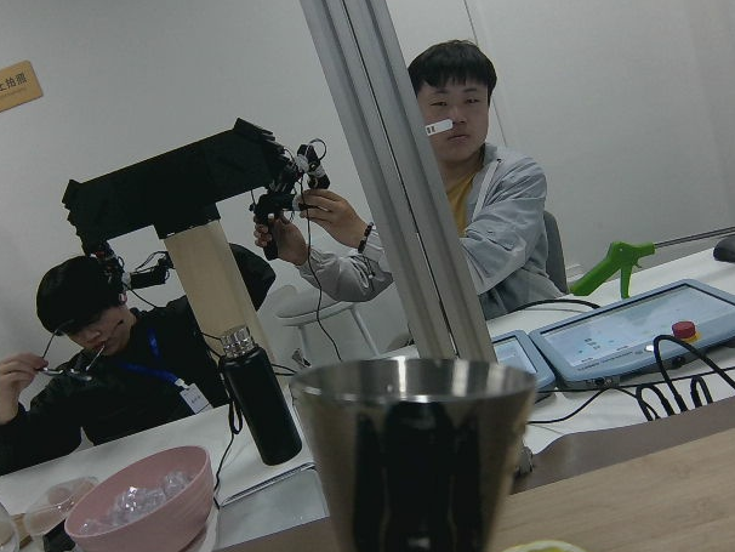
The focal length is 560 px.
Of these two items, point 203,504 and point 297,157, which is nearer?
point 203,504

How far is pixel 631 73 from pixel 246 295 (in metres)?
1.919

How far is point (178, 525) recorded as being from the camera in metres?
0.709

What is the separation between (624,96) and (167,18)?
186.0 cm

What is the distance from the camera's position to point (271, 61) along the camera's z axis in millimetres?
2271

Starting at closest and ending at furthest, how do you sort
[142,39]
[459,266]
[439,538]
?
1. [439,538]
2. [459,266]
3. [142,39]

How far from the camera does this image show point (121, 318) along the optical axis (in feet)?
4.651

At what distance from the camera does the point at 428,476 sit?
18.7 centimetres

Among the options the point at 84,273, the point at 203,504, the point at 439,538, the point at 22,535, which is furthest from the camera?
the point at 84,273

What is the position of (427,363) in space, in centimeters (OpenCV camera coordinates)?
(3.2, 4.7, 30.5)

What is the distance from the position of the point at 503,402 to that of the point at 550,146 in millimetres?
2332

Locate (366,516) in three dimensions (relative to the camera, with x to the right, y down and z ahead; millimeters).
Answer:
(0, 83, 194)

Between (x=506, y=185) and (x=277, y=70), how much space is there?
138.6 centimetres

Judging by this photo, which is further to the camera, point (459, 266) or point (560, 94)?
point (560, 94)

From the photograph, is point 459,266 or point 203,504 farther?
point 203,504

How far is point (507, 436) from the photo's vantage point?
200 mm

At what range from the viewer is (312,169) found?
1117 millimetres

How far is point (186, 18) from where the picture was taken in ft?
7.311

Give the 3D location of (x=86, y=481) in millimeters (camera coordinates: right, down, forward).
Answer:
(-482, 352, 963)

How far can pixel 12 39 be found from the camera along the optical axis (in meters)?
2.217

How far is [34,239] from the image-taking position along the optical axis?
236.9 centimetres

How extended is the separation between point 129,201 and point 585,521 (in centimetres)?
96.4

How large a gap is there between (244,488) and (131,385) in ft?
2.268
